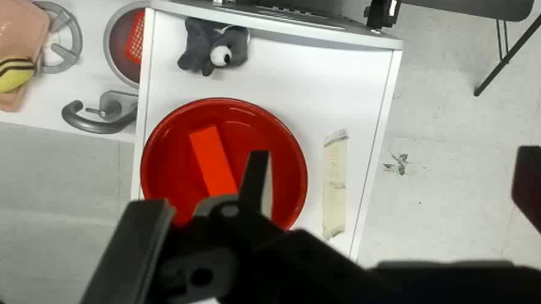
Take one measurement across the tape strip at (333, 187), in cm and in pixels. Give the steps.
Actual size ≈ 11.8 cm
Endpoints: (332, 237), (336, 132)
Size in pixels = √((336 - 332)² + (237 - 132)²) = 105 px
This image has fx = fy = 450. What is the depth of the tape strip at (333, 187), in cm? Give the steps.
Distance from the camera = focal length · actual size / size in pixels = 450 · 11.8 / 105 = 50.6 cm
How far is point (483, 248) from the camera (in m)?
1.431
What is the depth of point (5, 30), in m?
0.792
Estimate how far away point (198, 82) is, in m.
0.455
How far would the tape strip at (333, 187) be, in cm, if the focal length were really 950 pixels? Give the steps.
Distance from the camera = focal length · actual size / size in pixels = 950 · 11.8 / 105 = 106.8 cm
